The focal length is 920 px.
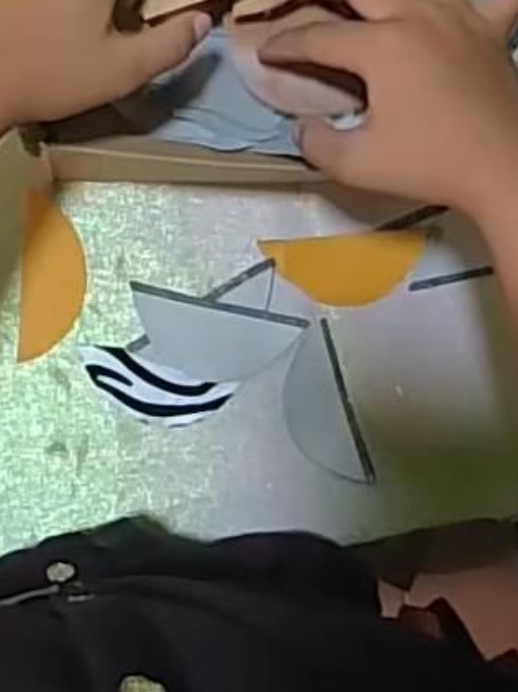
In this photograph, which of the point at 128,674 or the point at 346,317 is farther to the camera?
the point at 346,317

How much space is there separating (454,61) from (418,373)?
0.818ft

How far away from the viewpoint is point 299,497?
59.6 centimetres

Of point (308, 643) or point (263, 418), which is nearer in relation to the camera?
point (308, 643)

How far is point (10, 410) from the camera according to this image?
0.56m

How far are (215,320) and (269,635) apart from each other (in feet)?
0.97

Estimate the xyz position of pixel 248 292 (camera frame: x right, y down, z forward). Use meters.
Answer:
(-0.008, -0.033, 0.587)

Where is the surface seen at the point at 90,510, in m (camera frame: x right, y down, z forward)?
(-0.105, 0.103, 0.564)

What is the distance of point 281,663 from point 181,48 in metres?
0.26

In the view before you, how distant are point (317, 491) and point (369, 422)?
5.7 centimetres

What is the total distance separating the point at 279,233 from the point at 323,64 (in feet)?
0.56

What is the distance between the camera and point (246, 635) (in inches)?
12.26

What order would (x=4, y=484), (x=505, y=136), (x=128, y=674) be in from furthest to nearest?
(x=4, y=484), (x=505, y=136), (x=128, y=674)

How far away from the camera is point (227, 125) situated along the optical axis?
49.7cm

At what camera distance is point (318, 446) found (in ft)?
1.96

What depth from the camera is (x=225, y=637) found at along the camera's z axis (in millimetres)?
308

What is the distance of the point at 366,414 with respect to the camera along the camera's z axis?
610 millimetres

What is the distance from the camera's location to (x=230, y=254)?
587 mm

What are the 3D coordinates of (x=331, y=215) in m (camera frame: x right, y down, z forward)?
(0.045, -0.082, 0.601)

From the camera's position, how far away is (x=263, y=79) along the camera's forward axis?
0.48 metres

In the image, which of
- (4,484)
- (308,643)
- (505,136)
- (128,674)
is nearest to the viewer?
(128,674)

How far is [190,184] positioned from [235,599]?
316 millimetres

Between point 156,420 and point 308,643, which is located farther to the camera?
point 156,420
